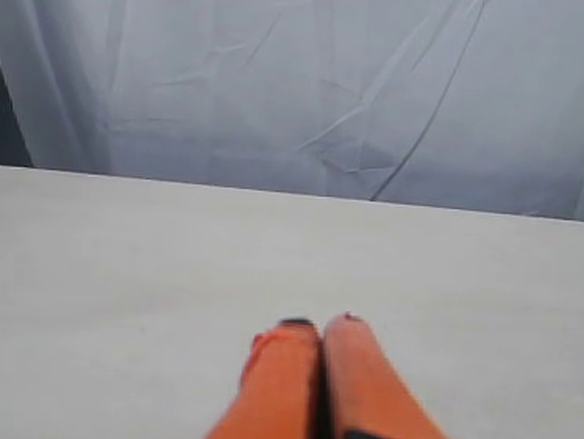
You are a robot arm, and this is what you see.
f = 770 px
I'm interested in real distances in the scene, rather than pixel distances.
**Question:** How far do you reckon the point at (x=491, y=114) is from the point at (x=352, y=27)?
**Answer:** Approx. 6.7 inches.

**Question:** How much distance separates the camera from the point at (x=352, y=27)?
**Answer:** Approx. 28.9 inches.

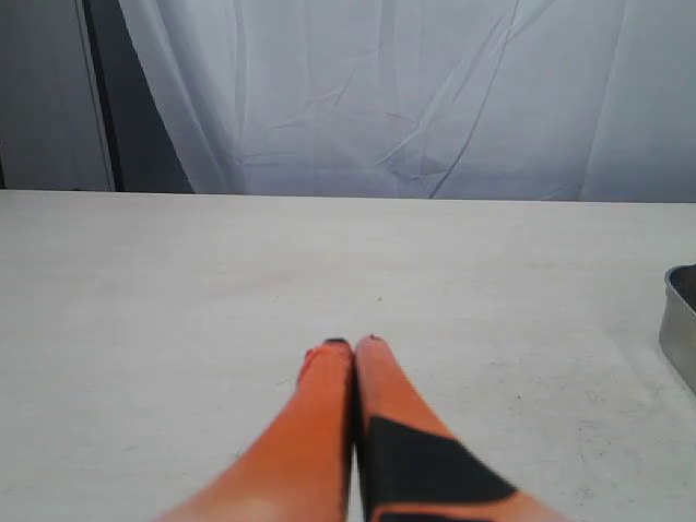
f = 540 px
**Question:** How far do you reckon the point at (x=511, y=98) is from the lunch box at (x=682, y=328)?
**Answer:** Approx. 16.2 inches.

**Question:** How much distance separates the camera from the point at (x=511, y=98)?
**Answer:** Approx. 28.4 inches.

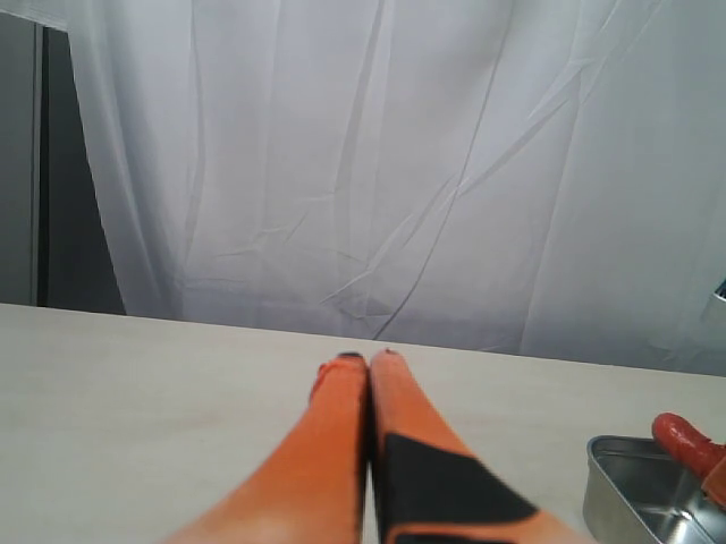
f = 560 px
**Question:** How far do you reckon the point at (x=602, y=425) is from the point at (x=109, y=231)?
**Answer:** Approx. 26.3 inches.

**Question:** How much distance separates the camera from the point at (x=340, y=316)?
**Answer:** Approx. 31.7 inches.

